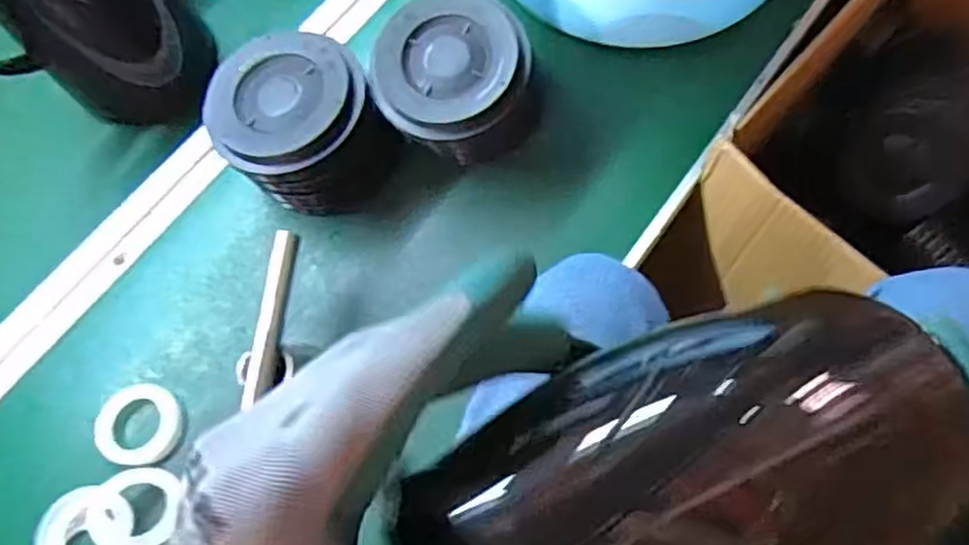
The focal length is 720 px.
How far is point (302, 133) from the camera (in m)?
0.524
